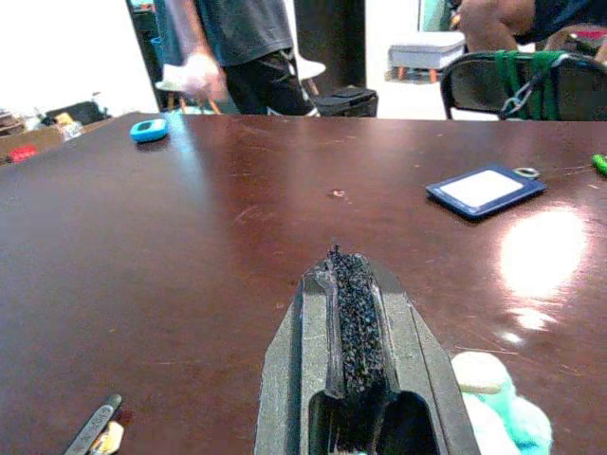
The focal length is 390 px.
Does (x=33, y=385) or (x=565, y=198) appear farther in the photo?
(x=565, y=198)

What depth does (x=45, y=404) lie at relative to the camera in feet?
0.754

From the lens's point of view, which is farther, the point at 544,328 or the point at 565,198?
the point at 565,198

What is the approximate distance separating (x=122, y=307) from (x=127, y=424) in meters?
0.116

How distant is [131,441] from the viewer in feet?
0.659

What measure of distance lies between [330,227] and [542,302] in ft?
0.613

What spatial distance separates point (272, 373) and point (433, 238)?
29.1 centimetres

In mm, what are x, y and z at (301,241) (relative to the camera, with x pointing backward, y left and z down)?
(-365, 2, 17)

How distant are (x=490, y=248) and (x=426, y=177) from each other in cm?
15.2

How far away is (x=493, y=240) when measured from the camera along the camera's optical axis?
1.063ft

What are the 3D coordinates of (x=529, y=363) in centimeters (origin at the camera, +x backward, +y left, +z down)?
(-21.5, -12.7, 7.9)

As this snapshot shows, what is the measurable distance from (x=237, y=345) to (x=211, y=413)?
0.166 ft

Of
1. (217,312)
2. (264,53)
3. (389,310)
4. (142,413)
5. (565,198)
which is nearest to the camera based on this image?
(389,310)

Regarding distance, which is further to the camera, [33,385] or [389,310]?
[33,385]

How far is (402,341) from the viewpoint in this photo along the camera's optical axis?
0.246 feet

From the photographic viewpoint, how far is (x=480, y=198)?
0.367 meters

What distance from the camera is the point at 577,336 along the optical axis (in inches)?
8.98

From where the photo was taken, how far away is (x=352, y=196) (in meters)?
0.431

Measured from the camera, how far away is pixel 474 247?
31.8cm

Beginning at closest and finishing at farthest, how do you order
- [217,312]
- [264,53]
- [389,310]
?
[389,310]
[217,312]
[264,53]

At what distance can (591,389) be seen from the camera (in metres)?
0.198

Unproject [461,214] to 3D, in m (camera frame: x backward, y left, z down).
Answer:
(-0.365, -0.150, -0.008)

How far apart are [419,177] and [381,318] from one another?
1.294ft
